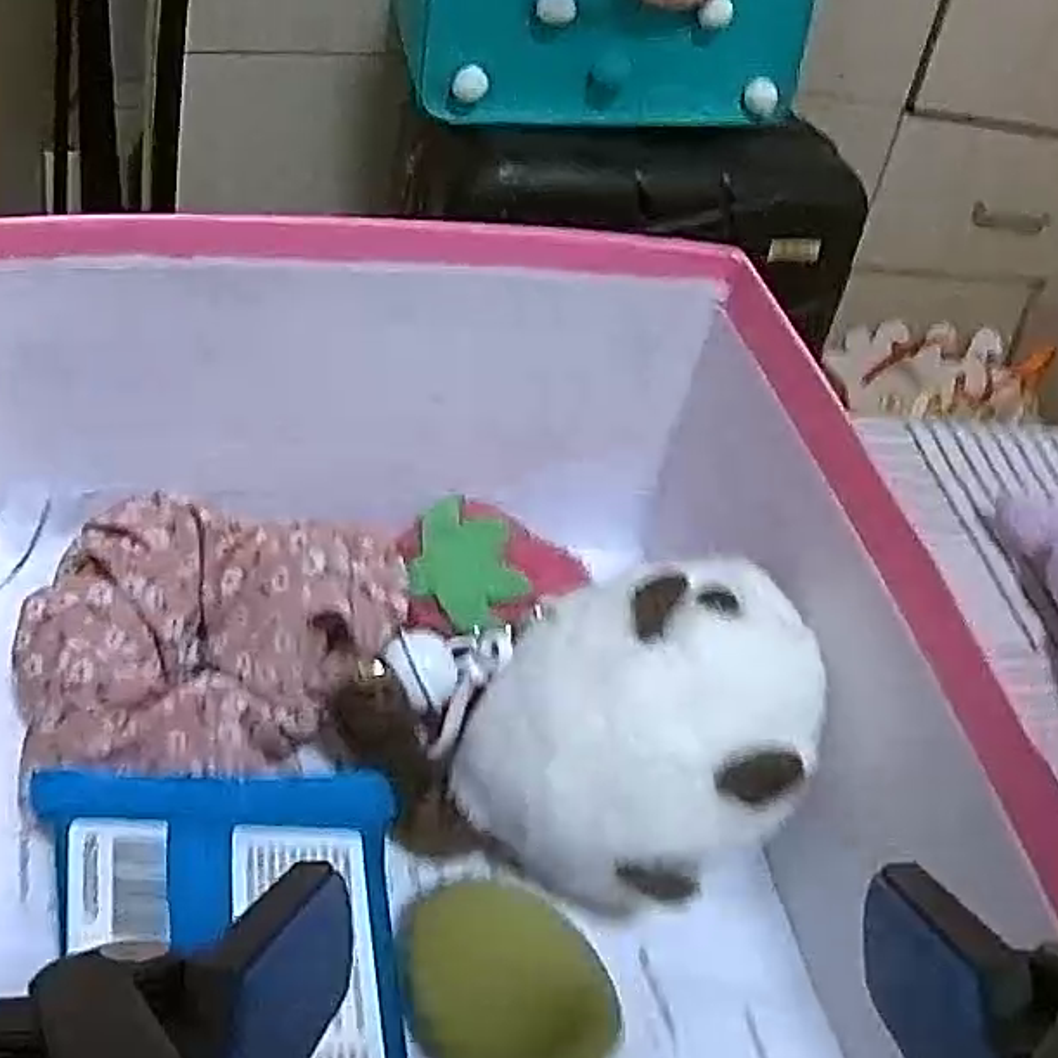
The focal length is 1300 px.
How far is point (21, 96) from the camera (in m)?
1.112
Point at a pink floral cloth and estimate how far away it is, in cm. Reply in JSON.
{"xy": [199, 636], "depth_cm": 30.0}
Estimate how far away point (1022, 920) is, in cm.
22.4
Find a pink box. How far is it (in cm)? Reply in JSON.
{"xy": [928, 603], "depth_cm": 25.8}
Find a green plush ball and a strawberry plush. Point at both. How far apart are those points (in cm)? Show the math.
Green plush ball: pixel (509, 989), depth ≈ 25.3 cm
Strawberry plush: pixel (485, 567), depth ≈ 33.1 cm
Difference in the image plane ≈ 8.7 cm
Depth difference = 33.1 − 25.3 = 7.8 cm
Total distance = √(difference in the image plane² + depth difference²) = √(8.7² + 7.8²) = 11.7 cm
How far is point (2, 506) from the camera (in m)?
0.328
